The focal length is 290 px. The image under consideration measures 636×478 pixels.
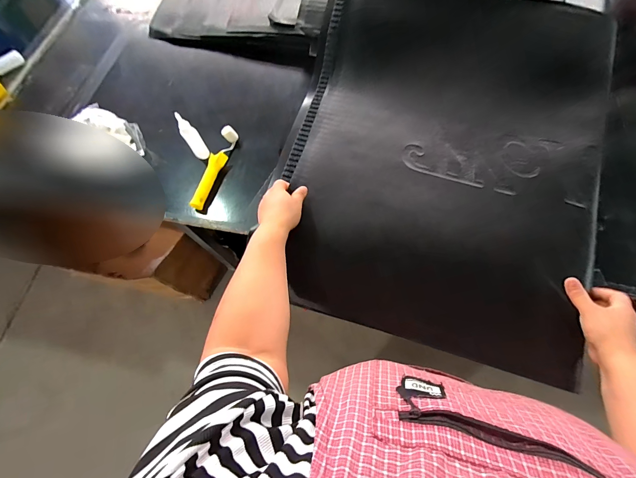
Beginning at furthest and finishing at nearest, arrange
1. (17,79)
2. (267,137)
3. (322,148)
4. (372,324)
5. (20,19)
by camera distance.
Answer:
1. (20,19)
2. (17,79)
3. (267,137)
4. (322,148)
5. (372,324)

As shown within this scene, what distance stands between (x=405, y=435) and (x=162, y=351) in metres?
1.618

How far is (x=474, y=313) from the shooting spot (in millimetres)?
515

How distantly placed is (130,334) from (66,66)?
115.1cm

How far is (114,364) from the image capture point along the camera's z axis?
4.399 ft

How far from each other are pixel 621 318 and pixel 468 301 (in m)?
0.198

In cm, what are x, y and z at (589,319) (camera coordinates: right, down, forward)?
(40.8, 12.1, 43.1)

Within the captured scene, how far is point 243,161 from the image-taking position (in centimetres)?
66.6

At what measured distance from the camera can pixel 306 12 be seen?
722mm

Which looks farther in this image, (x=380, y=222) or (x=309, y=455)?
(x=380, y=222)

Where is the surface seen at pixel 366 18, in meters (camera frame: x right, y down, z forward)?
(0.115, -0.525, 0.684)

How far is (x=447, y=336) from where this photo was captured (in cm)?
52.0

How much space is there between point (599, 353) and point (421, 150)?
1.463ft

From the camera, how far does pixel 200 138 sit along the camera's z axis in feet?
2.049

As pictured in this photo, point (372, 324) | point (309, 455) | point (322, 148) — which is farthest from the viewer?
point (322, 148)

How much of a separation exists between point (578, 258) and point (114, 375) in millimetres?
1755

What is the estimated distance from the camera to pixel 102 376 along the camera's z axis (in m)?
1.305

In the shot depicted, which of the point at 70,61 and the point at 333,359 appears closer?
the point at 70,61

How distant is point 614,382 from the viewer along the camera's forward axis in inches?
15.01

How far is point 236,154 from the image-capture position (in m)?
0.667

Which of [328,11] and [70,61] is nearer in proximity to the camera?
[328,11]

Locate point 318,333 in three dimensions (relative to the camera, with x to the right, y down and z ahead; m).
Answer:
(0.001, 0.379, 1.149)

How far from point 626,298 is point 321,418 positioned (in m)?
0.531
